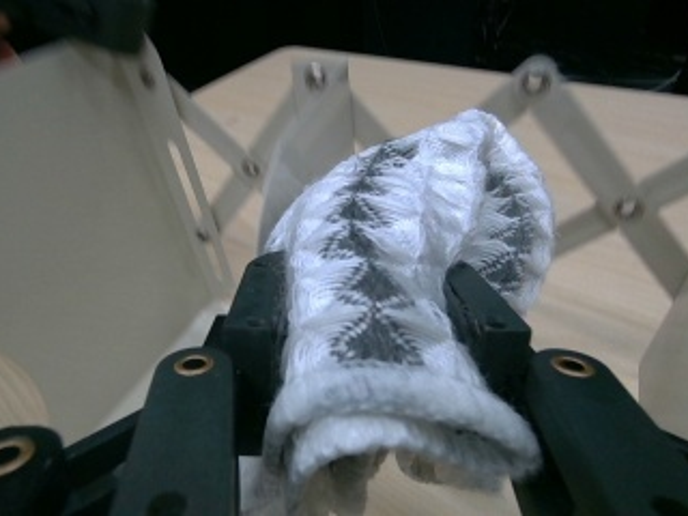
<question>If I'm looking through this camera, how far away is the sock @ (396, 216)? Roughly is fine. Tell me briefly.</question>
<answer>Depth: 3 inches.</answer>
<question>Next: the surface at (605, 467) or the surface at (452, 201), which is closer to the camera? Answer in a sentence.</question>
<answer>It looks like the surface at (605, 467) is nearer.</answer>
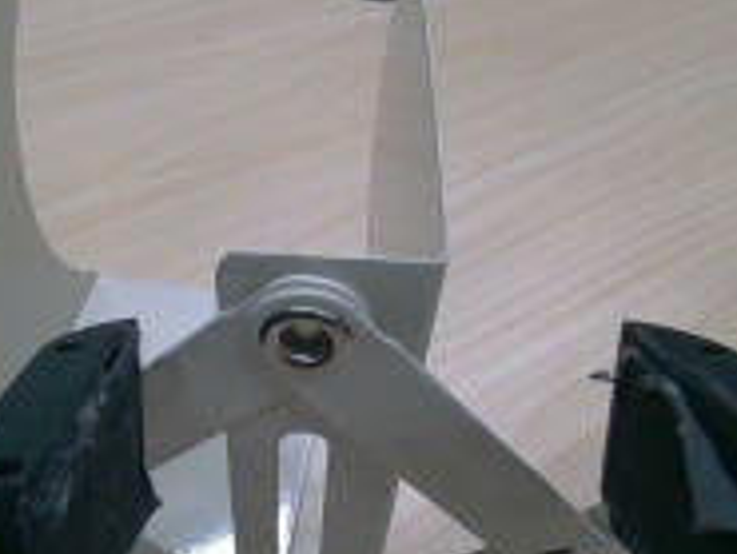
<question>If I'm looking through this camera, how far away is the crossed link bars @ (400, 420)? Roughly is fine. Tell me briefly.</question>
<answer>Depth: 3 inches.</answer>
<question>Next: the surface at (583, 153) or the surface at (61, 265), which is closer to the camera? Answer in a sentence.</question>
<answer>It looks like the surface at (61, 265) is nearer.</answer>
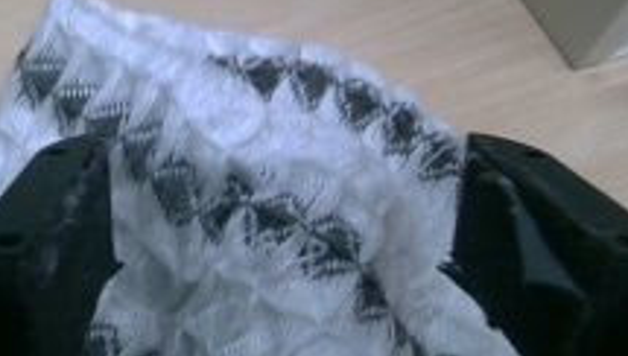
<question>If I'm looking through this camera, how far away is the bunched cloth @ (258, 237)? Roughly is fine. Tell me briefly.</question>
<answer>Depth: 4 inches.</answer>
<question>Next: the surface at (360, 51) or the surface at (562, 249), which is closer to the camera? Answer in a sentence.</question>
<answer>It looks like the surface at (562, 249) is nearer.</answer>
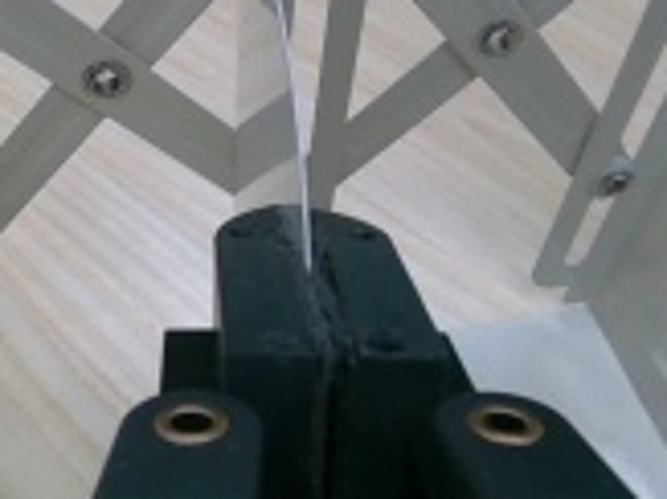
<question>If I'm looking through this camera, how far away is the surface at (517, 411)? Roughly is fine. Tell me briefly.</question>
<answer>Depth: 3 inches.</answer>
<question>Next: the surface at (22, 484) or the surface at (313, 366), which is closer to the camera? Answer in a sentence.</question>
<answer>It looks like the surface at (313, 366) is nearer.</answer>
